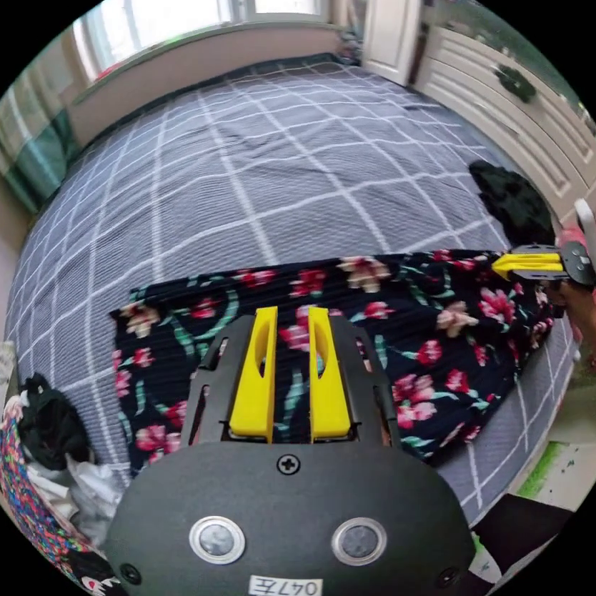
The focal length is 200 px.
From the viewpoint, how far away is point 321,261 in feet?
0.956

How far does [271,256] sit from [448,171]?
57.0 centimetres

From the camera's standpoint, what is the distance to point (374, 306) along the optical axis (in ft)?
0.890

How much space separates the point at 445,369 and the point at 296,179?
0.429m

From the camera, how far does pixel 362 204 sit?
348 mm

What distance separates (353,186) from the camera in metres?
0.365

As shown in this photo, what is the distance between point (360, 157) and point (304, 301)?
0.388 meters

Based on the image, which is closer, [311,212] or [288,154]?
[311,212]

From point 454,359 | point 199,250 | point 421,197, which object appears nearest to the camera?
point 454,359

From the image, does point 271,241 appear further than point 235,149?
No

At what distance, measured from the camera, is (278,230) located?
32.6cm

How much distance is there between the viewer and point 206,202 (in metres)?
0.345

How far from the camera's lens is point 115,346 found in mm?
238

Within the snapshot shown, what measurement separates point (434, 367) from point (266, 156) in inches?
20.92

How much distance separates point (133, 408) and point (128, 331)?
0.396 feet

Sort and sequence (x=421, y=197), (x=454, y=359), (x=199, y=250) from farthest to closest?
(x=421, y=197)
(x=199, y=250)
(x=454, y=359)

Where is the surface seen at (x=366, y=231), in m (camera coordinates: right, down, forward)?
(0.117, -0.114, 0.326)

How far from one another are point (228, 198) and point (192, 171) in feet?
0.517

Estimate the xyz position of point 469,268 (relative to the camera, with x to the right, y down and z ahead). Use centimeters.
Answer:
(30.6, -5.8, 28.3)

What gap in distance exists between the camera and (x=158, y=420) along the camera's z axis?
0.675 feet

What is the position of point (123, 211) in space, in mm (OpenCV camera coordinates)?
(-414, -216, 344)

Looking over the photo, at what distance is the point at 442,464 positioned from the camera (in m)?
0.192

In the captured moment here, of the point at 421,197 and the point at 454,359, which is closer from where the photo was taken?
the point at 454,359
